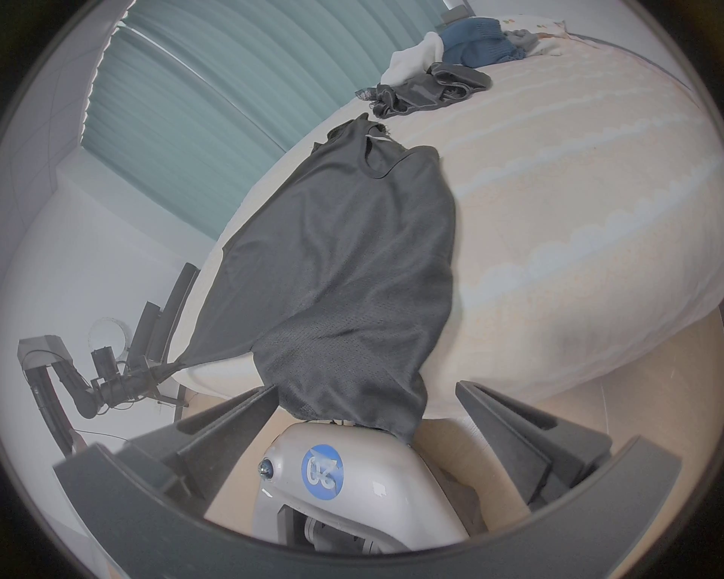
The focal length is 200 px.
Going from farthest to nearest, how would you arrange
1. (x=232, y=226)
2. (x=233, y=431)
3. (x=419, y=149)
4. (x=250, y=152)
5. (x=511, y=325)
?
(x=250, y=152)
(x=232, y=226)
(x=419, y=149)
(x=511, y=325)
(x=233, y=431)

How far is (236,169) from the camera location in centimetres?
151.6

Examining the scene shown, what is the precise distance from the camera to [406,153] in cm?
18.4

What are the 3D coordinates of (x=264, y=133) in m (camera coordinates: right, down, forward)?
(-0.819, -1.325, 1.274)

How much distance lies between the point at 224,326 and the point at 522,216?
1.324 ft

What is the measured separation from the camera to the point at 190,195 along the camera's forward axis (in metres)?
1.616

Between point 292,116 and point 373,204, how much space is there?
1.741m

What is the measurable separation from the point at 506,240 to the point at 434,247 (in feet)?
0.139

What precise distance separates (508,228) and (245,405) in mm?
158

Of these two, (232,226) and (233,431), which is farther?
(232,226)

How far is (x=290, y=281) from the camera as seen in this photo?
0.728 feet

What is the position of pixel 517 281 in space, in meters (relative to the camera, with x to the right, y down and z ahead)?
(0.080, -0.004, 0.084)

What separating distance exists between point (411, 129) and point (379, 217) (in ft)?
0.587

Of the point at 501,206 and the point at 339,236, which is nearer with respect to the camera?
the point at 501,206

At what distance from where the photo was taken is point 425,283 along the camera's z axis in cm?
10.8

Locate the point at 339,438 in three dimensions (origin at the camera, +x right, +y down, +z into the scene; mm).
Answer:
(-36, 248, 278)

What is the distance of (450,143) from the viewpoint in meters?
0.162

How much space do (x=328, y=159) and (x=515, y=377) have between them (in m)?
0.426

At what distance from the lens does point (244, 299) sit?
28.5cm

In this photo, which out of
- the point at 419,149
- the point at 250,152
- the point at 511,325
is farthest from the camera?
the point at 250,152

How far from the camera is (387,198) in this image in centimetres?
17.0

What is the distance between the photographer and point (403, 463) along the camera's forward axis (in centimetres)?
20.6
